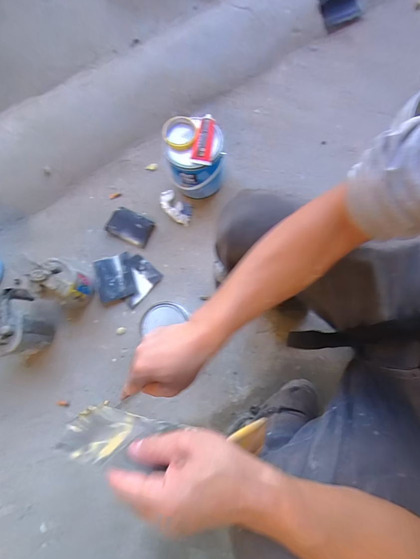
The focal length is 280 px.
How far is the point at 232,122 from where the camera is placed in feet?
3.041

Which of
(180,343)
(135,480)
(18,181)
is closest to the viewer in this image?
(135,480)

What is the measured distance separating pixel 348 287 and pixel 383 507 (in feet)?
0.797

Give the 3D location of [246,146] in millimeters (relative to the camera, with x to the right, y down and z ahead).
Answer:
(117, -433, 921)

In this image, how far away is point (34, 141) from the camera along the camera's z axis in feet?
2.939

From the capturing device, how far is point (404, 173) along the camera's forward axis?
8.91 inches

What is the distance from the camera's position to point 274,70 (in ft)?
3.224

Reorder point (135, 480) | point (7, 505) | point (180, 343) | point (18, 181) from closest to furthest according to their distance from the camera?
point (135, 480) < point (180, 343) < point (7, 505) < point (18, 181)

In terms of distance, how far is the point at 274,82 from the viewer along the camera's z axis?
0.972 meters

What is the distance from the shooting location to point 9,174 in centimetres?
89.7

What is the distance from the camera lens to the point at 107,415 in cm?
30.8

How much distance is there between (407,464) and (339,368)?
1.364 ft

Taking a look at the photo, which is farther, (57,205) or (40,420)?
(57,205)

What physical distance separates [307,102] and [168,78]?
18.23 inches

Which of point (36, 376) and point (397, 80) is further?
point (397, 80)

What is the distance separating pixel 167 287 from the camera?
0.836 metres

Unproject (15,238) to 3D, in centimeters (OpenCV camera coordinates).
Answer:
(-62.5, -13.2, 91.4)

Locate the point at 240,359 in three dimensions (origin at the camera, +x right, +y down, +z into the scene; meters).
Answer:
(0.084, 0.220, 0.774)

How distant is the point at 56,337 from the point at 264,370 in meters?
0.595

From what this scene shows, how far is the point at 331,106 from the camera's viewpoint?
935mm

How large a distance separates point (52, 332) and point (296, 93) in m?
1.085

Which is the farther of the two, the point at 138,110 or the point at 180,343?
the point at 138,110

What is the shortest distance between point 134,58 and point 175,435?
1.165 m
